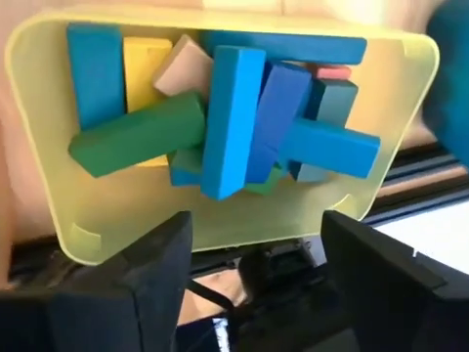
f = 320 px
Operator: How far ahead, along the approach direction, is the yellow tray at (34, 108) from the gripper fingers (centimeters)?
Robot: 2.5 cm
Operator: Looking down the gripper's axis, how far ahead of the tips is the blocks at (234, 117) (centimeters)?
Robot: 4.5 cm
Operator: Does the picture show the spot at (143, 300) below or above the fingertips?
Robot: Below
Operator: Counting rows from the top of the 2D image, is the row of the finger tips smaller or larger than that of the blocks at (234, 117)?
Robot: Larger
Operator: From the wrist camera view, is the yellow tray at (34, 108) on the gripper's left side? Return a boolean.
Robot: True
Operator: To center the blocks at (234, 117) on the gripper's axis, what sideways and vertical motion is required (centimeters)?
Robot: Left 0.9 cm, up 3.1 cm
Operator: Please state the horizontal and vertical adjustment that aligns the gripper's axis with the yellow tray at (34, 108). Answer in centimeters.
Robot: Left 8.5 cm, up 3.8 cm
